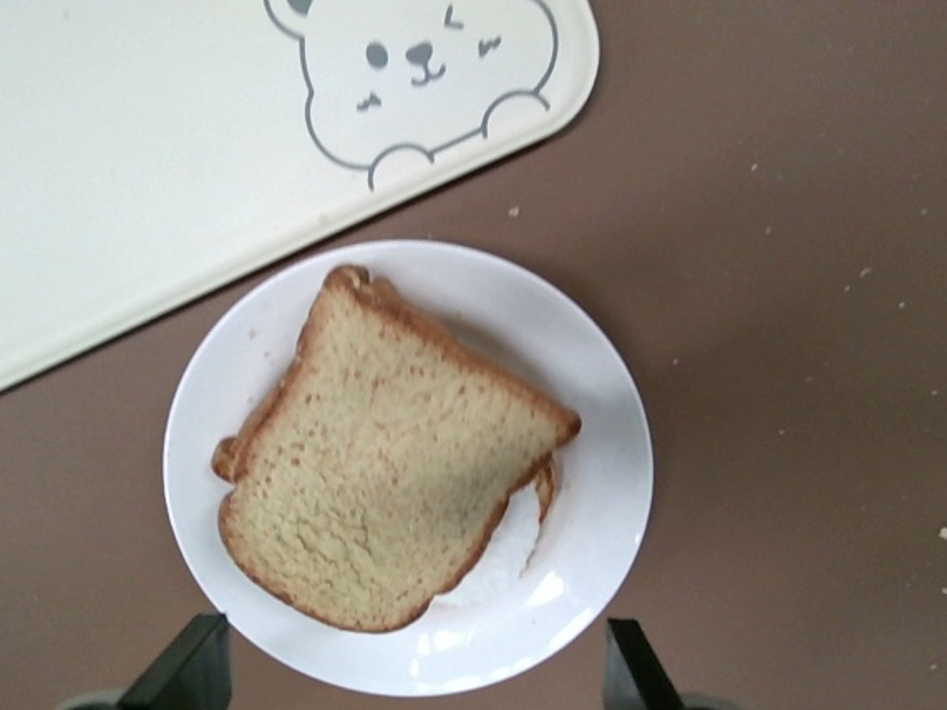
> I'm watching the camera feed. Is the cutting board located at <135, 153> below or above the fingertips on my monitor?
above
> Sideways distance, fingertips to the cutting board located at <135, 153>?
left 13.5 cm
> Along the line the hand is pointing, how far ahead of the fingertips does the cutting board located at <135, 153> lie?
about 14.0 cm
